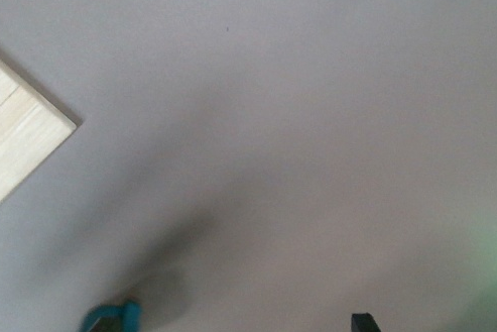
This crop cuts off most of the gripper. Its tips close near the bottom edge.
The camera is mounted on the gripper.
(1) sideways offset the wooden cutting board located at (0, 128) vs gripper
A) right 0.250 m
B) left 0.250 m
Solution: B)
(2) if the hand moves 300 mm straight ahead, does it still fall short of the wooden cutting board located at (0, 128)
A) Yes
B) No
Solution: B)
